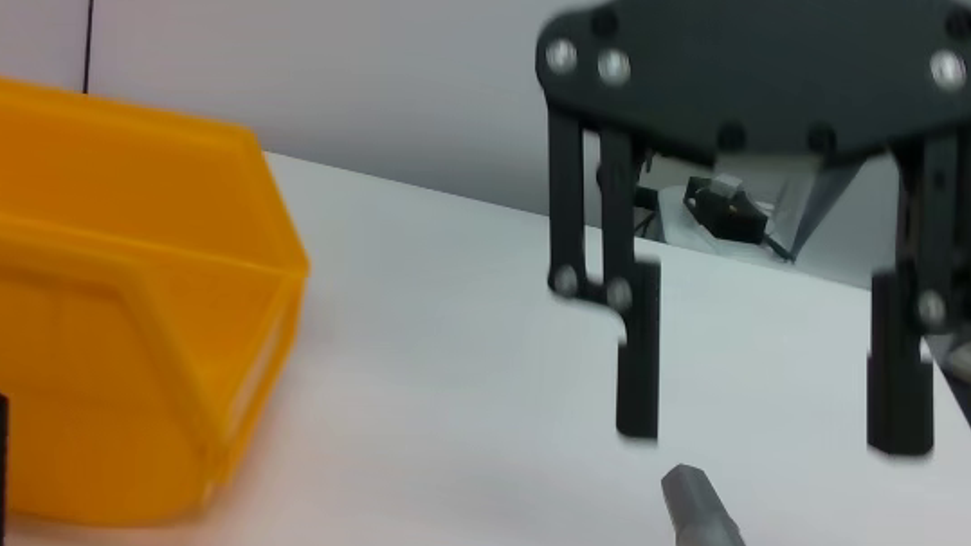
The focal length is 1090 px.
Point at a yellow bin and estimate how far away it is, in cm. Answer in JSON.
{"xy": [108, 319], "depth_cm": 35.9}
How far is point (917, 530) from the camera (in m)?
0.52
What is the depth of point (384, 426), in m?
0.51
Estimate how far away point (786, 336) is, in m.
0.68
